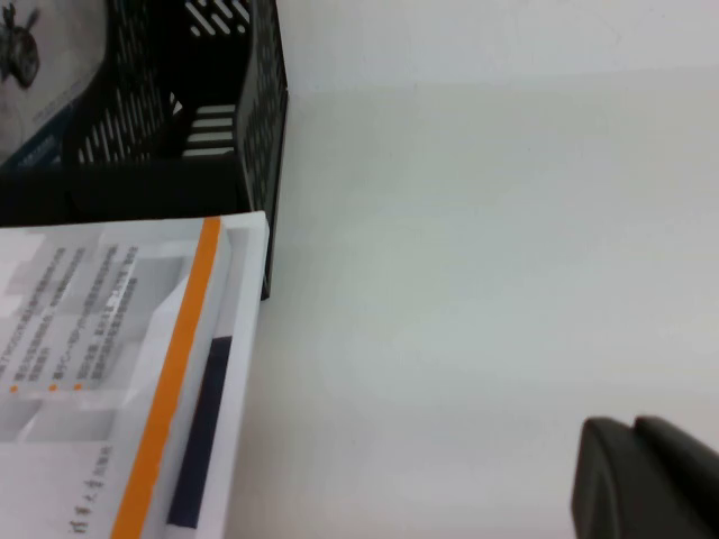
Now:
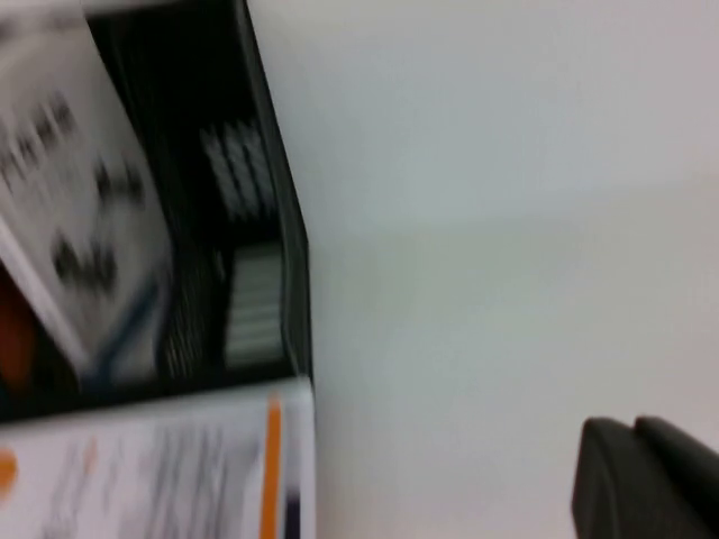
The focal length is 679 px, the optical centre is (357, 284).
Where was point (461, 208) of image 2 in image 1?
[475, 81]
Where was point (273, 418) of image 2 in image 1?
[209, 236]
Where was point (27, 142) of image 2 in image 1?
out of view
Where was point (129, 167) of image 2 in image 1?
out of view
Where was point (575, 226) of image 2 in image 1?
[611, 110]
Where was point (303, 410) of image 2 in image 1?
[251, 235]
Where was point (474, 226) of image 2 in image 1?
[489, 102]
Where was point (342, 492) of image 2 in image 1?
[291, 358]
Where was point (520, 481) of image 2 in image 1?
[527, 363]
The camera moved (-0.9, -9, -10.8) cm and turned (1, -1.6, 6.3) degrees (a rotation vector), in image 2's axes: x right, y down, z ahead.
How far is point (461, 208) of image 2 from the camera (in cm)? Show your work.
In image 1: (475, 81)
Lens distortion: small
With the camera's turn undone = (475, 81) rotated by (-1, 1.6, -6.3) degrees = (472, 80)
Shift in y = 80 − 208 = -128 px
Pixels from centre = 80 − 284 = -204 px
Depth = (focal length × move down − pixels from centre × move ahead) ÷ shift = (679 × (-9) − (-204) × (-10.8)) ÷ (-128) = (-6111 − 2203.2) ÷ (-128) = -8314.2 ÷ (-128) = 65.0 cm
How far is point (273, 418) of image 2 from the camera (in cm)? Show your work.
In image 1: (209, 236)
Lens distortion: small
With the camera's turn undone = (209, 236) rotated by (-1, 1.6, -6.3) degrees = (225, 263)
Shift in y = 263 − 418 = -155 px
Pixels from centre = 263 − 284 = -21 px
Depth = (focal length × move down − pixels from centre × move ahead) ÷ shift = (679 × (-9) − (-21) × (-10.8)) ÷ (-155) = (-6111 − 226.8) ÷ (-155) = -6337.8 ÷ (-155) = 40.9 cm
